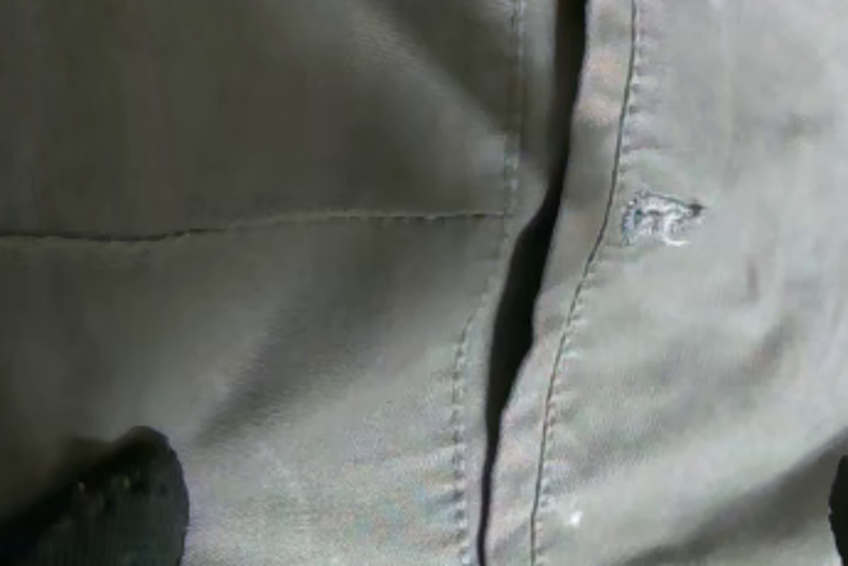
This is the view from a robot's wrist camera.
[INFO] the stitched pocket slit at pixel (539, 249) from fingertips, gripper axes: Right 1 cm, then up 0 cm, then forward 5 cm
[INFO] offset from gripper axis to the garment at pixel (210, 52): Left 4 cm, then up 5 cm
